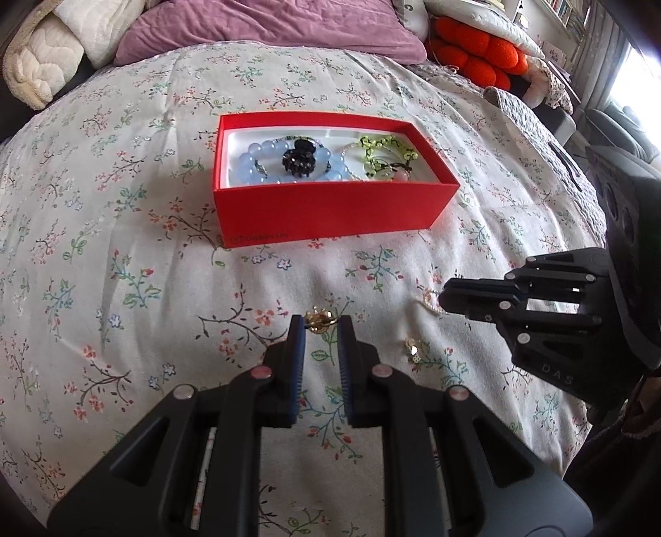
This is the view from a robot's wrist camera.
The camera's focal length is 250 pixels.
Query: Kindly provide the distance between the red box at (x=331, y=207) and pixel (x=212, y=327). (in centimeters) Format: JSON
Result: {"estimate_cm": 10.5}
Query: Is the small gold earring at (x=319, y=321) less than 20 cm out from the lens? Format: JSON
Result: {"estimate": true}
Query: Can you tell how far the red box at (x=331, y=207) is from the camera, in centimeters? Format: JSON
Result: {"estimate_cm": 16.3}
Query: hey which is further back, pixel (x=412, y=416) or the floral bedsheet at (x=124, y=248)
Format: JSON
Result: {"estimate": "floral bedsheet at (x=124, y=248)"}
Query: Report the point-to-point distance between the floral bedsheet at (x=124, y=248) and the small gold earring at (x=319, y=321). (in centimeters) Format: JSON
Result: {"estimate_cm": 15.0}
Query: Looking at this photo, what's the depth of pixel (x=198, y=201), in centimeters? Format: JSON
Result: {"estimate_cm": 18.6}
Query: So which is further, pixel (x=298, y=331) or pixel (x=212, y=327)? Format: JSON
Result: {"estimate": "pixel (x=212, y=327)"}
